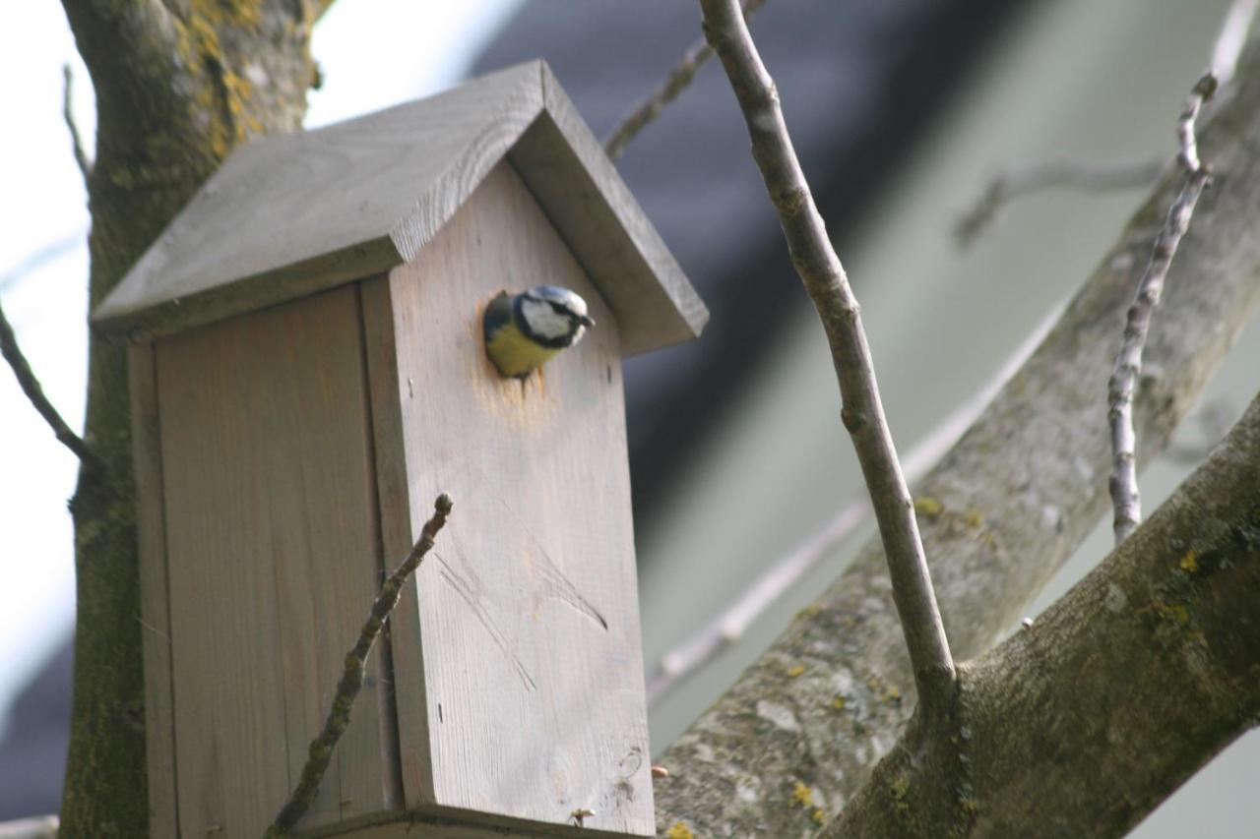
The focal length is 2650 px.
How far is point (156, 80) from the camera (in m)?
1.084
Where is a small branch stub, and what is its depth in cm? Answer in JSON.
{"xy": [355, 674], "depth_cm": 85.5}
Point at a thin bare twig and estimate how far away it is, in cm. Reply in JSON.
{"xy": [1142, 318], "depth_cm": 95.2}
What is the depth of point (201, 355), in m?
1.012
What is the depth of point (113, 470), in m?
1.046
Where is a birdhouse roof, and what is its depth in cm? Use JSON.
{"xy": [400, 211], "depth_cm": 95.6}
